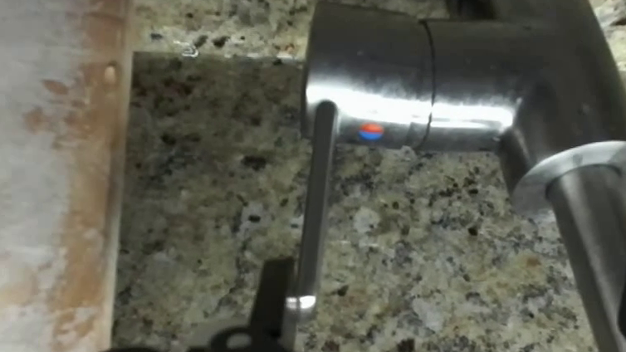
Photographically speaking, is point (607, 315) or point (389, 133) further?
point (389, 133)

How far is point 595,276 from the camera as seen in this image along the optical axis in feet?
0.591

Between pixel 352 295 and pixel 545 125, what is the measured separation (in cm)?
9.2

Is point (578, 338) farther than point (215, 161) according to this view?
No

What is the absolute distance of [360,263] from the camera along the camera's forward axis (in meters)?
0.235

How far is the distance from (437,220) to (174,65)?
135 mm

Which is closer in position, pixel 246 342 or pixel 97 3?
pixel 246 342

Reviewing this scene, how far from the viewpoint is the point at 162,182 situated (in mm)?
248

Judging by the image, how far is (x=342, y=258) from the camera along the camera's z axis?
0.236 meters

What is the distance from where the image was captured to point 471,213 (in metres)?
0.252

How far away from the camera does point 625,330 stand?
15.3 cm

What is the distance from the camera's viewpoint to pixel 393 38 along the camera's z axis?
0.203 m

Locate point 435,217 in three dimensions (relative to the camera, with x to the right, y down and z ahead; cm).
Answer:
(5.1, 1.7, 25.0)

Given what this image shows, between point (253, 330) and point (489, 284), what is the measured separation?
0.467ft

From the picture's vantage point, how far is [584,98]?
0.199 metres

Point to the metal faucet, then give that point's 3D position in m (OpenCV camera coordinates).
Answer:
(542, 64), at (0.078, -0.038, 0.206)

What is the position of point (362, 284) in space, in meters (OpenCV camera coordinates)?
(0.019, 0.042, 0.230)

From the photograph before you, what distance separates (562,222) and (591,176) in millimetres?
18

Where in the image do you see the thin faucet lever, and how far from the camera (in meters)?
(315, 206), 0.191 meters
